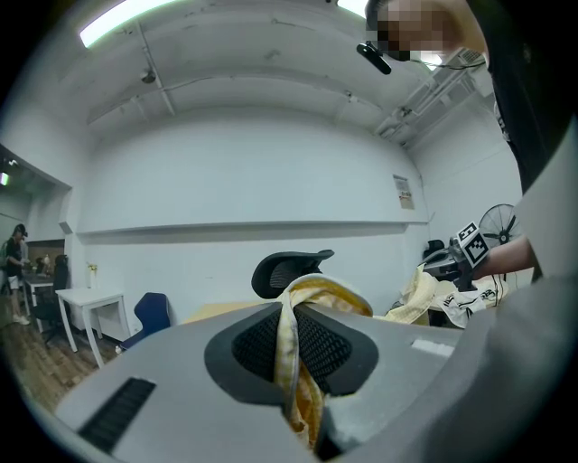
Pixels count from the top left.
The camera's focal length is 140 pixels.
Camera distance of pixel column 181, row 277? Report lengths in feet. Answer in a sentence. It's roughly 3.6 feet from the lens.
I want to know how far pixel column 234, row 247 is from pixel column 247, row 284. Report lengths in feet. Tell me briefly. Straight line: 1.2 feet.
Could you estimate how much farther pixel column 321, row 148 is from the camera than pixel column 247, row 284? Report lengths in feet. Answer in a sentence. Pixel column 321, row 148 is farther by 0.9 feet.
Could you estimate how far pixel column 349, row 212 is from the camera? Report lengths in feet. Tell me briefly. About 4.8 feet from the camera.
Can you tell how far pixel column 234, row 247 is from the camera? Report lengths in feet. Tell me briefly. Around 4.1 feet.
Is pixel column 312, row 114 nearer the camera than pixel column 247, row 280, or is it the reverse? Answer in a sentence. That would be pixel column 247, row 280.
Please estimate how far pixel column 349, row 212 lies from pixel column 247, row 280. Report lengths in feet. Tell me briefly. 4.2 feet
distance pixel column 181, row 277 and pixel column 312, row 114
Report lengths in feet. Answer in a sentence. That's roughly 8.5 feet.
